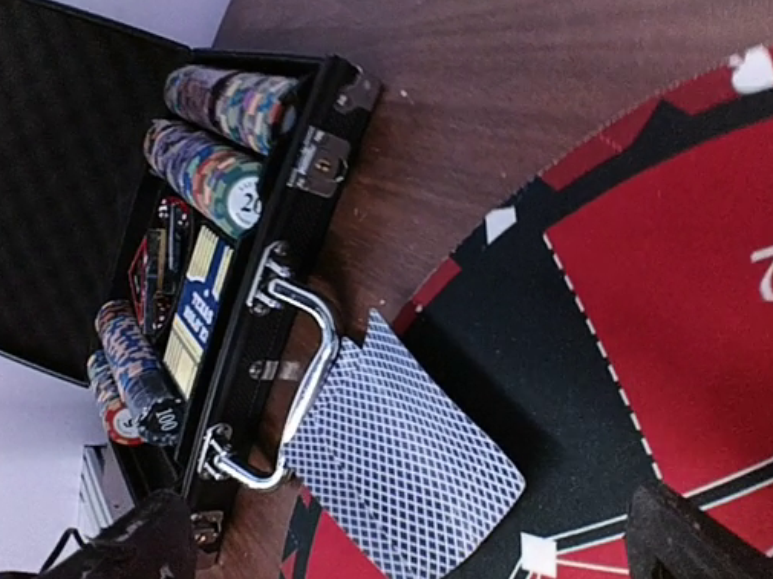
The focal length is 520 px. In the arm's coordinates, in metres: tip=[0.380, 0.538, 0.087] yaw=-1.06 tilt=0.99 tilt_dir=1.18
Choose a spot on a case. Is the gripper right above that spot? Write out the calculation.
Case: pixel (39, 193)
Spot straight below the gripper: (563, 481)
Error right in the image ≈ -0.360 m
Error up in the image ≈ 0.176 m
Image right, in the arm's axes = (cos(yaw), sin(yaw)) = (cos(-1.06), sin(-1.06)) = (0.489, -0.872)
Image up, in the arm's axes = (-sin(yaw), cos(yaw)) = (0.872, 0.489)
Move = error right * image right + error up * image up = -0.360 * (0.489, -0.872) + 0.176 * (0.872, 0.489) = (-0.023, 0.400) m
New position = tip + move = (0.380, 0.538) + (-0.023, 0.400) = (0.357, 0.938) m
Length of the move = sqrt((-0.023)^2 + 0.400^2) = 0.401 m
Lined up (within 0.02 m)? 0.401 >= 0.02, so no
